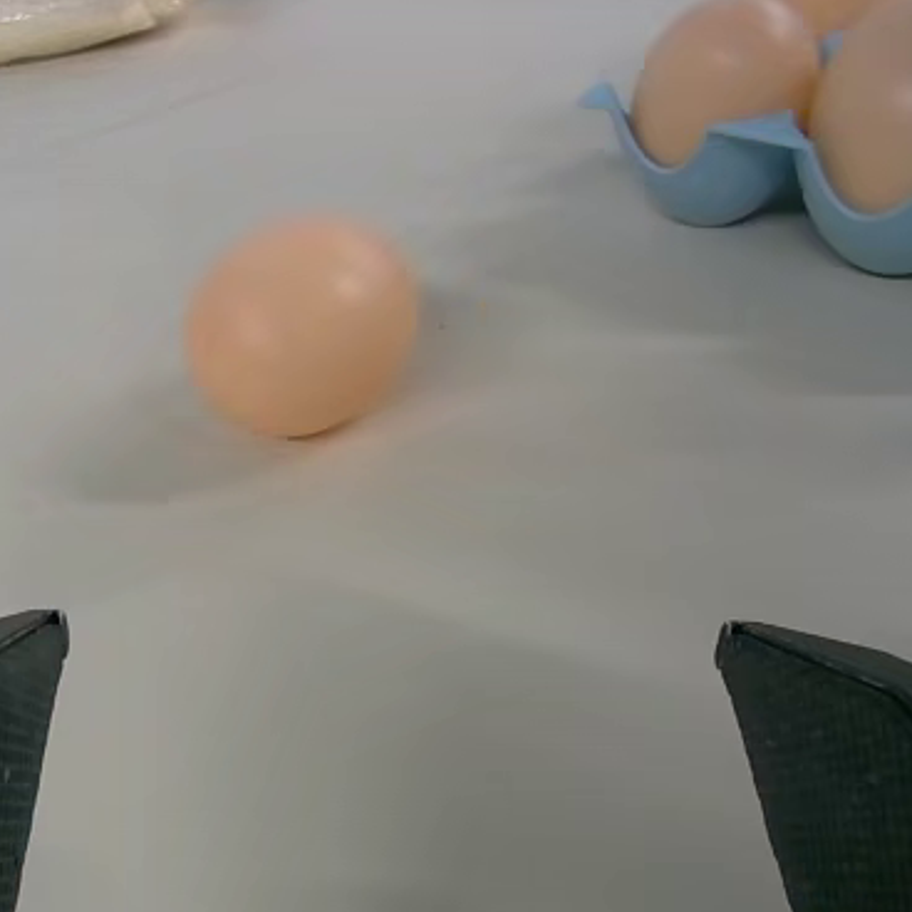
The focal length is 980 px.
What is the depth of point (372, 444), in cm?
19.9
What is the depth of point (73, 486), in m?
0.203
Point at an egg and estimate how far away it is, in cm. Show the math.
Position in the image: (306, 325)
Edges: (187, 327), (417, 327)
Apparent span = 417 − 187 = 230 px
Physical span ≈ 4.6 cm
Depth = focal length × physical span / apparent span = 980 × 4.6 / 230 = 19.6 cm
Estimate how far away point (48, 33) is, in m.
0.431
